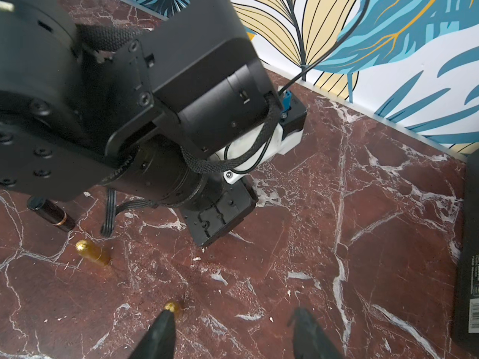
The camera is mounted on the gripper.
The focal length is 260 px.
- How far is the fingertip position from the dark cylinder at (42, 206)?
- Approximately 30 cm
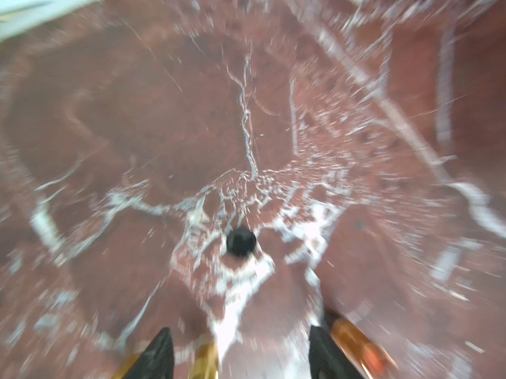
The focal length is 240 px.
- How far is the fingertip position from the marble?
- Approximately 20 cm
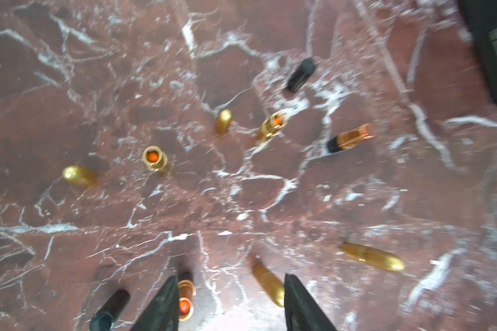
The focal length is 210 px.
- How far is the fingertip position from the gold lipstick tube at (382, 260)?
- Approximately 20 cm
